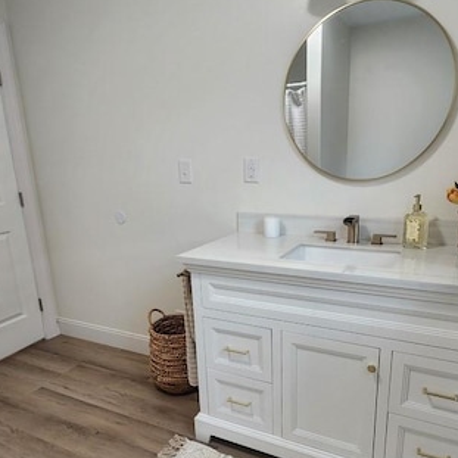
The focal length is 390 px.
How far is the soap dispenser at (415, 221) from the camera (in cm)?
154.3
